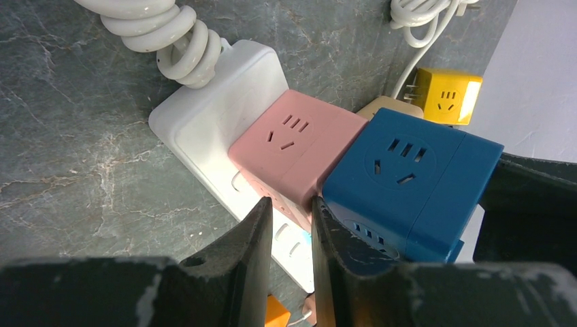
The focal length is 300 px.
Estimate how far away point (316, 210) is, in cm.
11.9
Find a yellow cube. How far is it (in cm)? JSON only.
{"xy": [446, 99], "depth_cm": 34.8}
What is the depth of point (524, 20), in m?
0.660
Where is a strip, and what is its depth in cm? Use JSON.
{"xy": [205, 122], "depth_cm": 15.2}
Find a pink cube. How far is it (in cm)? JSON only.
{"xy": [292, 146], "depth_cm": 15.7}
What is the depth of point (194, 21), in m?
0.133
